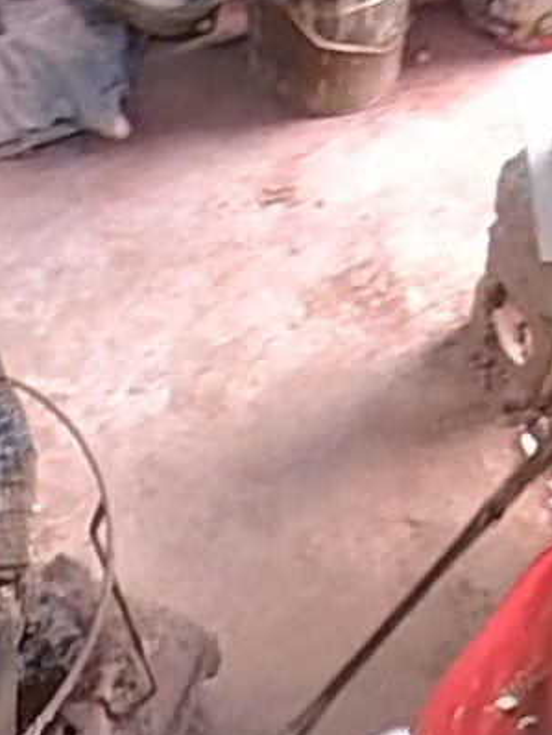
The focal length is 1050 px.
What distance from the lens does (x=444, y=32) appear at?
6.319 feet

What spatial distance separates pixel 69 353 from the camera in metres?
1.61

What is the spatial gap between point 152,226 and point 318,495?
0.55m

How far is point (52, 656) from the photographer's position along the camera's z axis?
889mm

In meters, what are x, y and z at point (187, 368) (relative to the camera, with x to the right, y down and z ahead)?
(-0.133, 0.002, 1.586)

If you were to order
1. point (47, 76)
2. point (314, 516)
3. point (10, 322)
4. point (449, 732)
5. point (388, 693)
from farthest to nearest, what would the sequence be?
point (47, 76) > point (10, 322) > point (314, 516) > point (388, 693) > point (449, 732)

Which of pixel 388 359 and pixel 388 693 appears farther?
pixel 388 359

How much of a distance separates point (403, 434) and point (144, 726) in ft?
2.16

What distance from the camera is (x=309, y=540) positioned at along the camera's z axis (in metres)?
1.44

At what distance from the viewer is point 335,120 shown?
1844mm

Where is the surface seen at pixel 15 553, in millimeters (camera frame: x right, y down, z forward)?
(-163, 116, 659)

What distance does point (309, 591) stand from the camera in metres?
1.43

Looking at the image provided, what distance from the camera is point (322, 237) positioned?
173.0 cm

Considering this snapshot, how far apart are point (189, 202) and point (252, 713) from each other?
33.61 inches

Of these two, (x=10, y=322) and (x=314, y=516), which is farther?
(x=10, y=322)

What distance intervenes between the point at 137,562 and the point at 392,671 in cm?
36.6

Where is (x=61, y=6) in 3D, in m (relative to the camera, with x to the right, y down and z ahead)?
(-0.394, -0.664, 1.944)

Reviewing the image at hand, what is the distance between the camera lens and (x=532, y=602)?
0.59 m

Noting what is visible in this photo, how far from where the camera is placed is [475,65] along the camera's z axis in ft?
6.26

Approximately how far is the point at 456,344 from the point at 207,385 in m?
0.39

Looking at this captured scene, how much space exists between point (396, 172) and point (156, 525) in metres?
0.74

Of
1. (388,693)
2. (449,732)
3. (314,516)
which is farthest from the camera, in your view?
(314,516)

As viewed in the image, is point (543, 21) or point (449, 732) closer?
point (449, 732)
